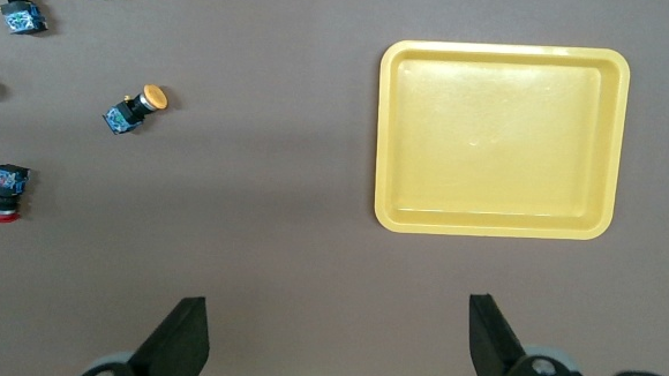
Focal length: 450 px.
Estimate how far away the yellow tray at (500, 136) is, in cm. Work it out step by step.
True size ≈ 33.0 cm
Edge pixels: (378, 135), (620, 145)
Size in pixels = √((620 − 378)² + (145 − 135)²) = 242 px
Depth = focal length × true size / size in pixels = 450 × 33.0 / 242 = 61.4 cm
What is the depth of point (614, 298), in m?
0.665
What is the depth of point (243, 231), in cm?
65.9
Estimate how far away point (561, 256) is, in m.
0.657
